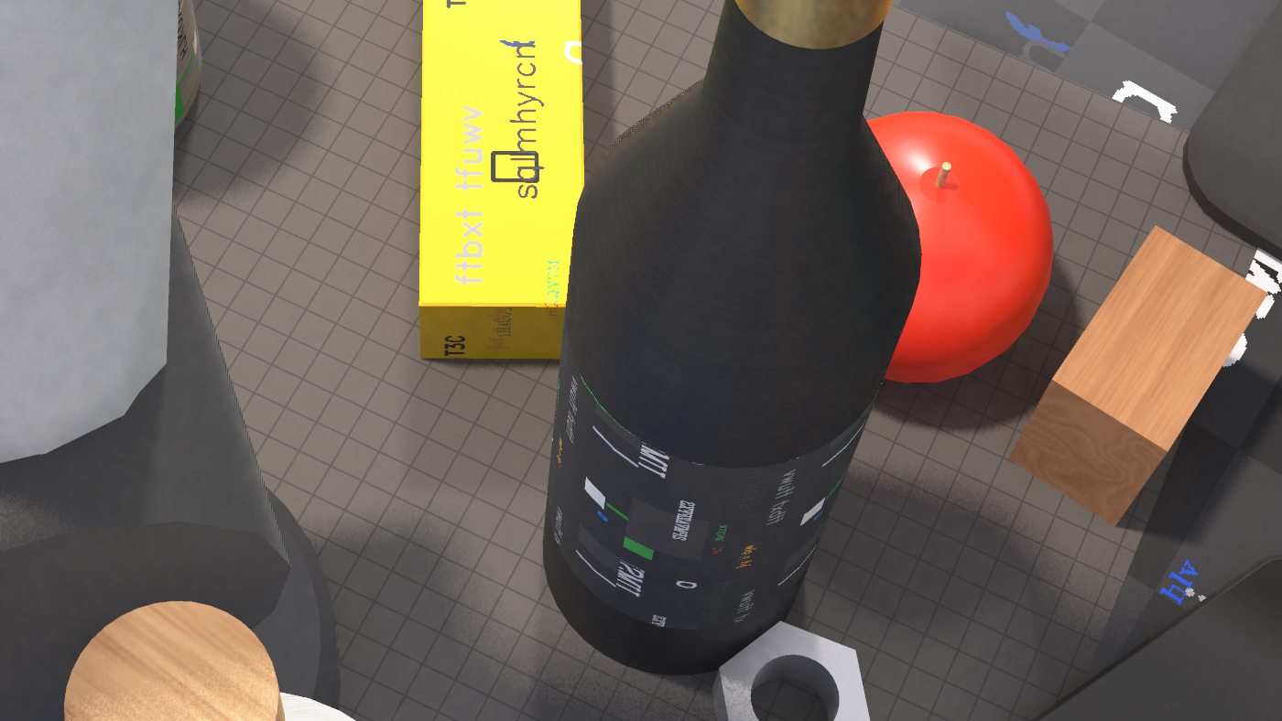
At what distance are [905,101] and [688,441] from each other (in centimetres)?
26.5

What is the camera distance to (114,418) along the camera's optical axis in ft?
1.371

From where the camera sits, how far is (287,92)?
2.364ft

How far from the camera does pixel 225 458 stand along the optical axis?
43.6 centimetres

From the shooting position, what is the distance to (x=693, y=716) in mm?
642

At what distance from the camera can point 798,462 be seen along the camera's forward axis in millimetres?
517

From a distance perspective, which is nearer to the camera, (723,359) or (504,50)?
(723,359)

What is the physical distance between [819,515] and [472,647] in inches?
4.98

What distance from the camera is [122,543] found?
0.414 metres

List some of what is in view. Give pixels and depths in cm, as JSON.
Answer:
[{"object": "block", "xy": [1136, 375], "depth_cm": 63.6}]

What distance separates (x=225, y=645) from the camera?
32.9 cm

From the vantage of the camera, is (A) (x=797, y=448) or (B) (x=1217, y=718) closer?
(A) (x=797, y=448)

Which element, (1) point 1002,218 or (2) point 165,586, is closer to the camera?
(2) point 165,586

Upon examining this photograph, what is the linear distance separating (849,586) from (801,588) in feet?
0.046

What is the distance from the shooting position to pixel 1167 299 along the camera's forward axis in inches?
25.49

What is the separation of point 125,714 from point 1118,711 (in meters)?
0.384

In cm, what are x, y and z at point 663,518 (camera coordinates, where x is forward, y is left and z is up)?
(54.5, -0.5, -3.8)

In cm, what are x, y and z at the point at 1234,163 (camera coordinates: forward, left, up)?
(72.3, -18.8, 6.2)
